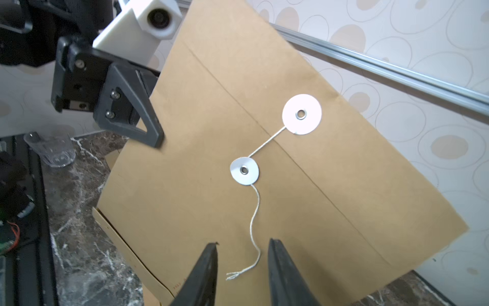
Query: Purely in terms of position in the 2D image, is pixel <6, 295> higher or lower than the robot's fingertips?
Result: lower
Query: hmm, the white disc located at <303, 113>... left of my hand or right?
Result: right
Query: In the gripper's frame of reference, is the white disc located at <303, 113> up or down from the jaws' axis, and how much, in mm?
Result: 57 up
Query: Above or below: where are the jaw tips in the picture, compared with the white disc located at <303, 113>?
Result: below
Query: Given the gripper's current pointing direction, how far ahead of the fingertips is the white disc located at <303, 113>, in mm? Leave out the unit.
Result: 58
